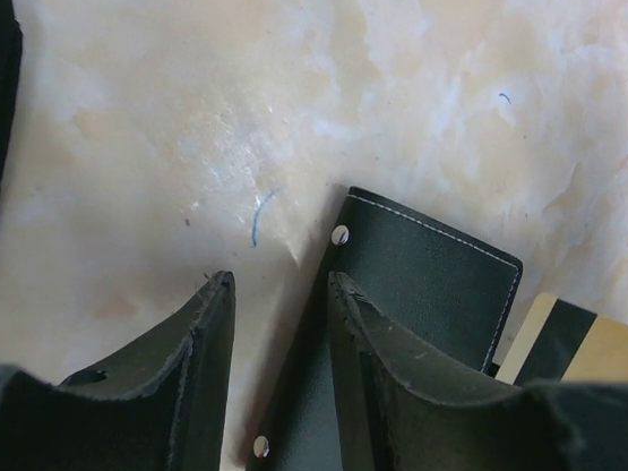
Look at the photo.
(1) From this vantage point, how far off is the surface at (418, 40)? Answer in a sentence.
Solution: The camera sees the surface at (418, 40) at a depth of 16.8cm.
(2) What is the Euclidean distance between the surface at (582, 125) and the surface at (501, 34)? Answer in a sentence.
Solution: The distance from the surface at (582, 125) to the surface at (501, 34) is 5.9cm.
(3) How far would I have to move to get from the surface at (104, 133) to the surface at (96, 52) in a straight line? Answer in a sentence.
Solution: In the real scene, the surface at (104, 133) and the surface at (96, 52) are separated by 2.1cm, point to point.
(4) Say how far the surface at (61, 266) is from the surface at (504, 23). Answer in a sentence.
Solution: The surface at (61, 266) and the surface at (504, 23) are 17.3cm apart.
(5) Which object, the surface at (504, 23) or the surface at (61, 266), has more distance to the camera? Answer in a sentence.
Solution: In terms of distance to the camera, between the surface at (504, 23) and the surface at (61, 266) the larger belongs to the surface at (504, 23).
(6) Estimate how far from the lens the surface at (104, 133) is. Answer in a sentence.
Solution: Along the camera's viewing axis, the surface at (104, 133) is 12.9cm out.
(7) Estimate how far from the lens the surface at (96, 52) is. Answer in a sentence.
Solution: Looking through the camera, the surface at (96, 52) is about 12.4cm away.
